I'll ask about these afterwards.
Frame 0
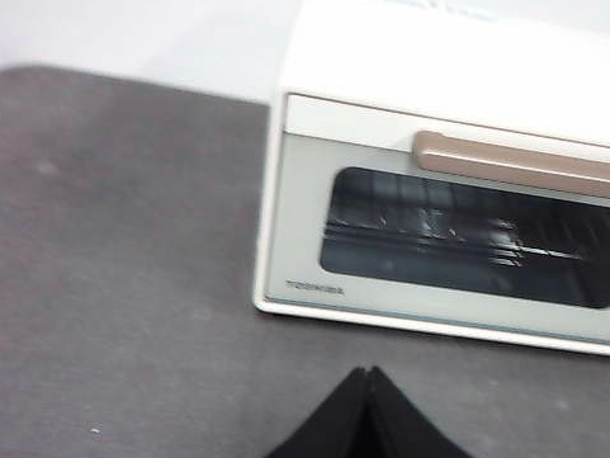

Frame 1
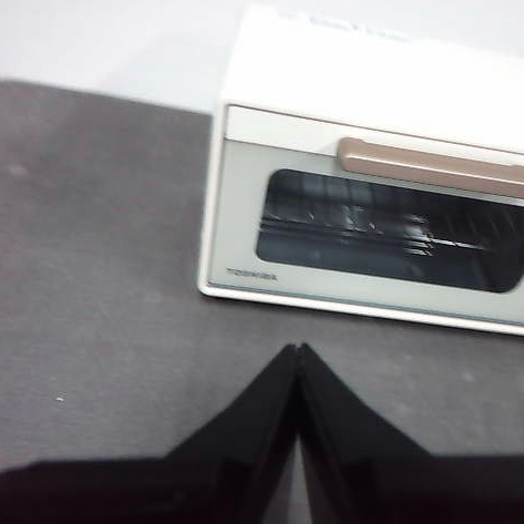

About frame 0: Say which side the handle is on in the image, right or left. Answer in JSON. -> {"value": "right"}
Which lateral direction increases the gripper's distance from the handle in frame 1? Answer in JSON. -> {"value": "left"}
